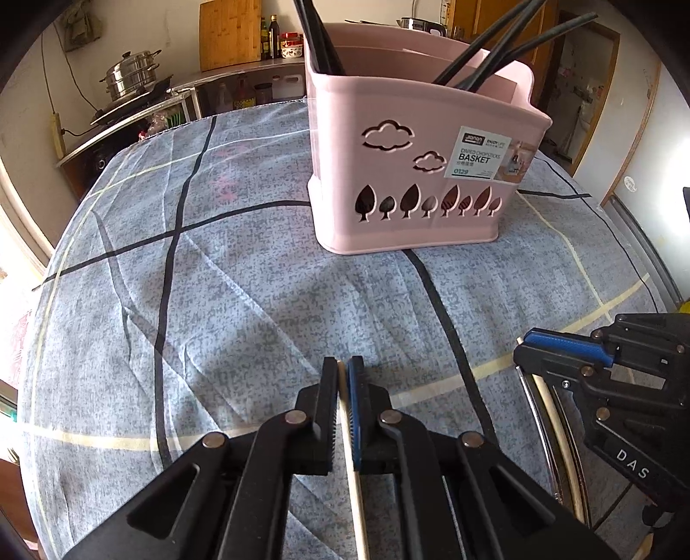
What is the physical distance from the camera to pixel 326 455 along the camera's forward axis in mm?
68

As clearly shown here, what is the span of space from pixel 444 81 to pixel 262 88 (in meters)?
1.314

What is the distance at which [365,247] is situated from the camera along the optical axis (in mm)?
167

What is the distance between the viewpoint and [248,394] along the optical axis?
4.49 inches

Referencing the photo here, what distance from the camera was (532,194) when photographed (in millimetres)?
224

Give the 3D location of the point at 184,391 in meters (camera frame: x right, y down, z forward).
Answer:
(-0.079, 0.048, 0.111)

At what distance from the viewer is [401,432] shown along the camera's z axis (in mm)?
70

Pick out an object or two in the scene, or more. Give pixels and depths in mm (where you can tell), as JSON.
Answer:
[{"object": "pale wooden chopstick", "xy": [352, 452]}, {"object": "table cloth", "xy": [242, 293], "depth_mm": 144}, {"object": "pink chopstick basket", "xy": [414, 172], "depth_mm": 127}, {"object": "steel pot", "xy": [129, 78]}]

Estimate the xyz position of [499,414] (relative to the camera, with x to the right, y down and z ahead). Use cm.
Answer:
(8.2, 6.1, 11.0)

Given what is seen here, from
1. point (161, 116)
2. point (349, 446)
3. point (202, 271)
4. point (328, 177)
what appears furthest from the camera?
point (161, 116)

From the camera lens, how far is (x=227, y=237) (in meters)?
0.168

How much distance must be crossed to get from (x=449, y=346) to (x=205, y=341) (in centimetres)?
13.0

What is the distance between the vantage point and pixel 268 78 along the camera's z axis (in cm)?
93.1

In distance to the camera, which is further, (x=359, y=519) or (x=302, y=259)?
(x=302, y=259)

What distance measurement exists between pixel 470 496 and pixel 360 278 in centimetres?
12.3

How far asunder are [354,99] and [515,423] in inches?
6.82

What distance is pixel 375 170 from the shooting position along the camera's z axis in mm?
124

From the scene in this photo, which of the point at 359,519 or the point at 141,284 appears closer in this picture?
the point at 359,519
